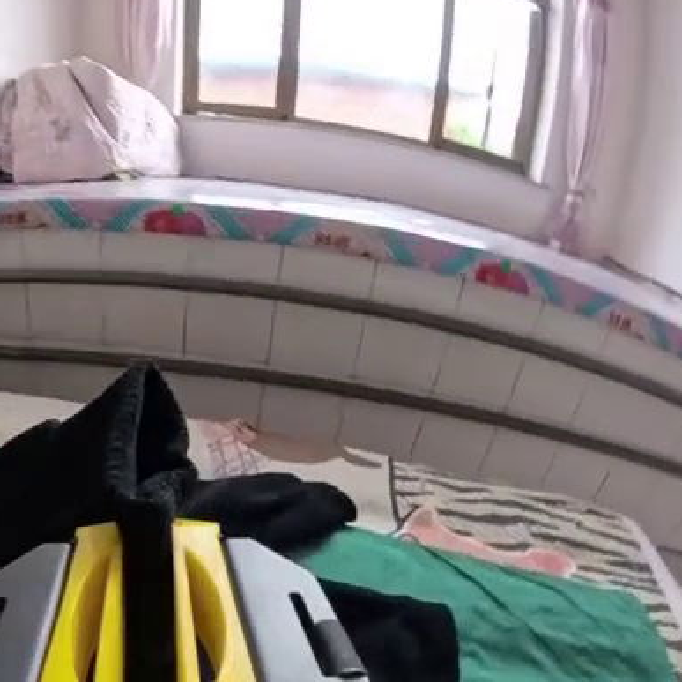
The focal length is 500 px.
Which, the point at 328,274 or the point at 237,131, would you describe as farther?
the point at 237,131

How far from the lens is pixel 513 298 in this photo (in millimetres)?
1517

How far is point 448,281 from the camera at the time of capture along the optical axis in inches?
58.71

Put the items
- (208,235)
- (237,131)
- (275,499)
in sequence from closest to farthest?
(275,499) < (208,235) < (237,131)

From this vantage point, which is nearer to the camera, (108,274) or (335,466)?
(335,466)

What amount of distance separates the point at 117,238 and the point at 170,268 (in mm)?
177

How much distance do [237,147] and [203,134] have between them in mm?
225

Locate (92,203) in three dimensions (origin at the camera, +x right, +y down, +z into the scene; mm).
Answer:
(-662, -436, 1333)

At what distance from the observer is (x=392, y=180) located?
11.142 feet

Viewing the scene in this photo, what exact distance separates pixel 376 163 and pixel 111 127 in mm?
1685

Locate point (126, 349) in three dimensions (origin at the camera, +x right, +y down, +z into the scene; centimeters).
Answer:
(-65.8, 0.1, 147.8)

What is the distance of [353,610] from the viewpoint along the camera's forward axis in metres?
0.569

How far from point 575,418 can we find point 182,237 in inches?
52.80

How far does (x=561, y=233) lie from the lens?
134.69 inches

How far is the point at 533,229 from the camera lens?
139.26 inches

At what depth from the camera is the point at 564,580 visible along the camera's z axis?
0.804 metres

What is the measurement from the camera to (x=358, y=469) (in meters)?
0.981

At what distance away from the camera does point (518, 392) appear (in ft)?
5.288

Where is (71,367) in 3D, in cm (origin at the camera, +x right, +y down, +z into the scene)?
(-85.2, 4.2, 145.9)

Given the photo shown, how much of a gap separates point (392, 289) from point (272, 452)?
2.273 feet

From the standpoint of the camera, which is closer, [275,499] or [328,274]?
[275,499]

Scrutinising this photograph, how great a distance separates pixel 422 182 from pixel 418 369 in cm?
218.1

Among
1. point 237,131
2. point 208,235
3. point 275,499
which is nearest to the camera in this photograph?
point 275,499
